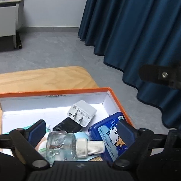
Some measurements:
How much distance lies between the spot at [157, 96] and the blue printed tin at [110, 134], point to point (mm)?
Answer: The distance is about 860 mm.
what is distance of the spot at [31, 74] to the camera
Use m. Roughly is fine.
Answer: It's about 0.32 m away.
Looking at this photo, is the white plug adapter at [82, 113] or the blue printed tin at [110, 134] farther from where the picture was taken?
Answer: It's the white plug adapter.
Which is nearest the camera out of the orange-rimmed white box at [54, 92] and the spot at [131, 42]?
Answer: The orange-rimmed white box at [54, 92] is closest.
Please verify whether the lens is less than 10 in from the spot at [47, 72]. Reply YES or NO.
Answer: NO.
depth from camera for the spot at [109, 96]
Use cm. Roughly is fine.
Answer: The depth is 29 cm.
